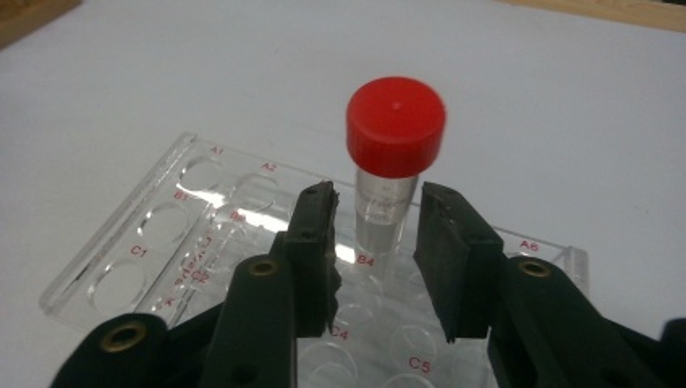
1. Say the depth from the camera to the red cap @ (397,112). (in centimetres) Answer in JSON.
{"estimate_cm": 7.1}
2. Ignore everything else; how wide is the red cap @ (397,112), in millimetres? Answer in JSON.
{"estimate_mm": 19}
